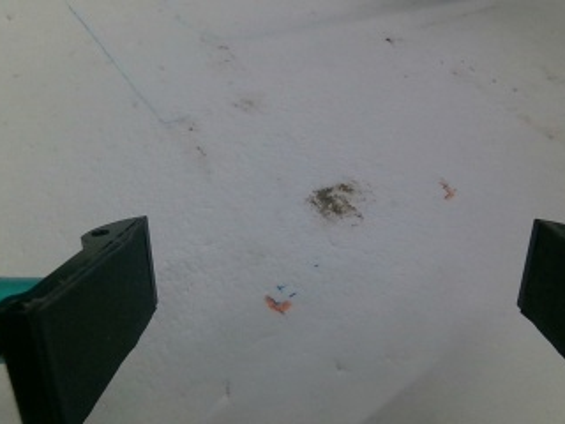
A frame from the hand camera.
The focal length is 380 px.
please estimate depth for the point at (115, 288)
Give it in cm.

~7.5 cm.

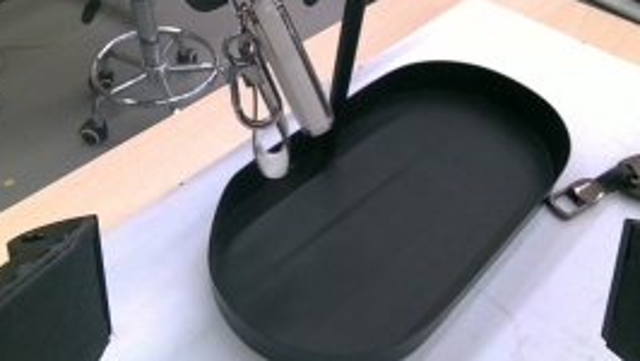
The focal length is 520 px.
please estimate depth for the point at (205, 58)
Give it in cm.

~134.1 cm.

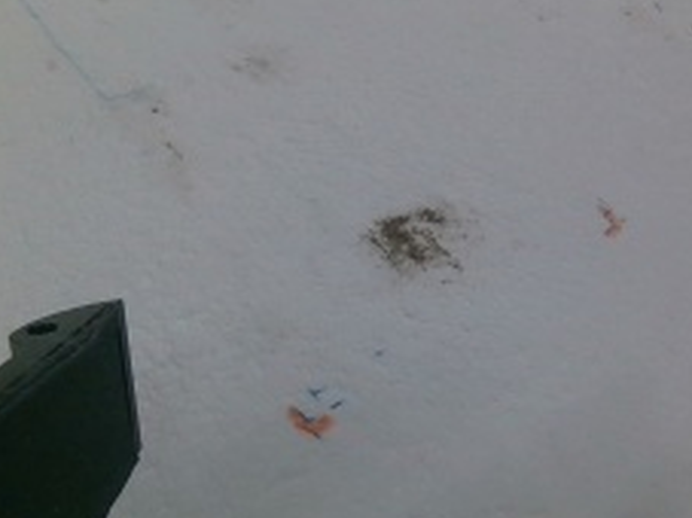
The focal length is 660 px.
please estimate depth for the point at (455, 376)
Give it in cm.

~13.7 cm.

